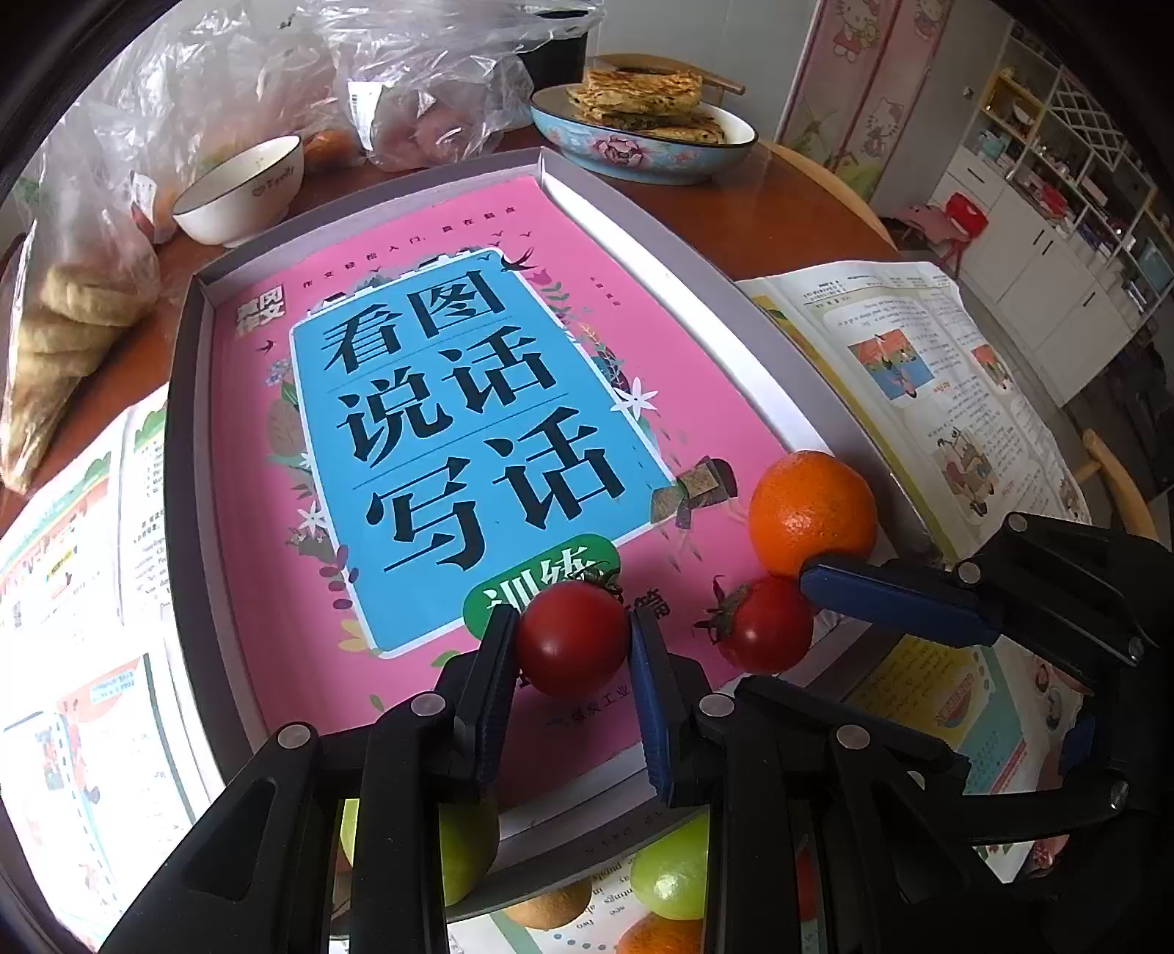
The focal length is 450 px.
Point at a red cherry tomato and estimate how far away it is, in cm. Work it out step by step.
Pixel: (572, 630)
Edges: (532, 684), (610, 594)
Size in the image = sqrt((610 - 532)**2 + (684 - 594)**2) = 119 px
True size ~ 3.0 cm
Depth = focal length * true size / size in the image = 450 * 3.0 / 119 = 11.3 cm
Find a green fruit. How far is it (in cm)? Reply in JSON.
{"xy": [666, 869], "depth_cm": 8.2}
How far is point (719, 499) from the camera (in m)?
0.152
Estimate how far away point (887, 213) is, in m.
1.654
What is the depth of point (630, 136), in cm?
22.0
